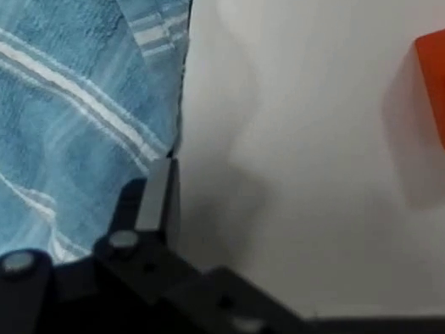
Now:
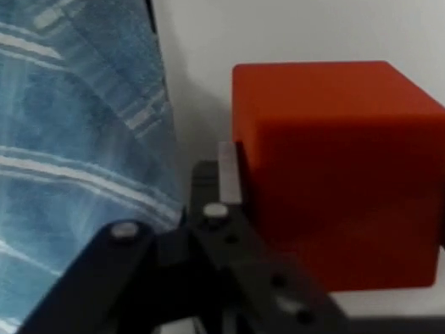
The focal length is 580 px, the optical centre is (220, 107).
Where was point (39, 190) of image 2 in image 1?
[22, 90]
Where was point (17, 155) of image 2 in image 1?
[11, 43]
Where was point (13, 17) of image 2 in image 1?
out of view
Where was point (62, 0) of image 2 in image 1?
out of view
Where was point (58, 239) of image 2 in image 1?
[25, 149]
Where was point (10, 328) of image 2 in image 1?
out of view
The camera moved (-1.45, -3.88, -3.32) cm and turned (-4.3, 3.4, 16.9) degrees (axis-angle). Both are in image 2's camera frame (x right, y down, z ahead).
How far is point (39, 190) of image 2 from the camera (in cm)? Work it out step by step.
Match in image 1: (22, 90)
Lens distortion: small
With the camera's turn undone = (22, 90) rotated by (4.3, -3.4, -16.9) degrees = (-20, 111)
Shift in y = 111 − 190 = -79 px
Pixels from centre = 111 − 107 = 4 px
Depth = (focal length × move down − pixels from centre × move ahead) ÷ shift = (580 × (-3.88) − 4 × (-3.32)) ÷ (-79) = (-2250.4 − (-13.28)) ÷ (-79) = -2237.12 ÷ (-79) = 28.3 cm
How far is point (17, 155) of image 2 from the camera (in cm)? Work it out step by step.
Match in image 1: (11, 43)
Lens distortion: small
With the camera's turn undone = (11, 43) rotated by (4.3, -3.4, -16.9) degrees = (-46, 68)
Shift in y = 68 − 155 = -87 px
Pixels from centre = 68 − 107 = -39 px
Depth = (focal length × move down − pixels from centre × move ahead) ÷ shift = (580 × (-3.88) − (-39) × (-3.32)) ÷ (-87) = (-2250.4 − 129.48) ÷ (-87) = -2379.88 ÷ (-87) = 27.4 cm
